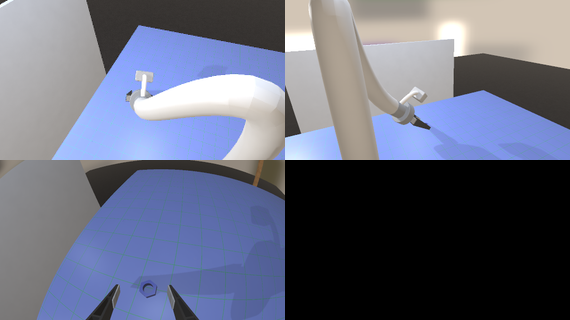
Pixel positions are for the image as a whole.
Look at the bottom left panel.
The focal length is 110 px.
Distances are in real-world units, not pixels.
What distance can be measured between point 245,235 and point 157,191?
9.27 inches

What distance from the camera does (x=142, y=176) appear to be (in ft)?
1.215

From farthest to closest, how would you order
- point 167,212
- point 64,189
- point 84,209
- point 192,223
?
point 84,209
point 64,189
point 167,212
point 192,223

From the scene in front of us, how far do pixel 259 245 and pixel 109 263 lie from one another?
0.277m

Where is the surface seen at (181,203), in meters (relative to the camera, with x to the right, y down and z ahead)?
(0.087, -0.082, 0.230)

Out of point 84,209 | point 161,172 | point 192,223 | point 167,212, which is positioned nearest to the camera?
point 192,223

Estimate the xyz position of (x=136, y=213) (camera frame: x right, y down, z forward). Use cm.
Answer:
(-1.1, -5.4, 22.8)

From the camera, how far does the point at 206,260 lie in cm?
14.1

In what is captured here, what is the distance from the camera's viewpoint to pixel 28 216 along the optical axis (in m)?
0.277

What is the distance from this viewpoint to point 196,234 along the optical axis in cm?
17.2

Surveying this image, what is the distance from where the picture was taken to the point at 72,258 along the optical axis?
0.182m

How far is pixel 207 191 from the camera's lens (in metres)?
0.251

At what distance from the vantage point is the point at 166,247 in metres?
0.166

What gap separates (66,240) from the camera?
502 millimetres

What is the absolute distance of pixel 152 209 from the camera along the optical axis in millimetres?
229

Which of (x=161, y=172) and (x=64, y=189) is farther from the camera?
(x=64, y=189)

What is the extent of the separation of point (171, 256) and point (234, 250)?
110mm

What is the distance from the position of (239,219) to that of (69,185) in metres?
0.689

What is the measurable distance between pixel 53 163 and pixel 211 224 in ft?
2.112

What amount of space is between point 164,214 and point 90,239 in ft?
0.506

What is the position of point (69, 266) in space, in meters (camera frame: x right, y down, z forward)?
(-0.136, 0.048, 0.172)

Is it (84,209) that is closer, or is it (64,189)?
(64,189)

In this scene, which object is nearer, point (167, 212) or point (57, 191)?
point (167, 212)
